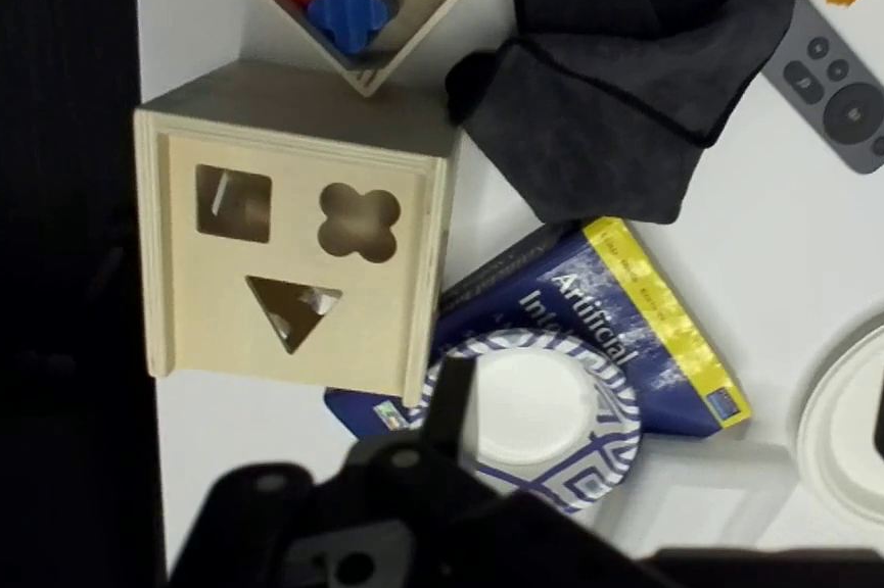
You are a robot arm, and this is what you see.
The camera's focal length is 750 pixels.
For a 5.7 centimeters opening, is the top panel narrow enough?
=> no
depth from camera for the cut-outs
Report lengths in centimetres. A rough figure will do.
=> Its depth is about 40 centimeters.
How far into the scene is the top panel, counting from the camera in centimetres? A rough figure will do.
=> The depth is 37 centimeters.
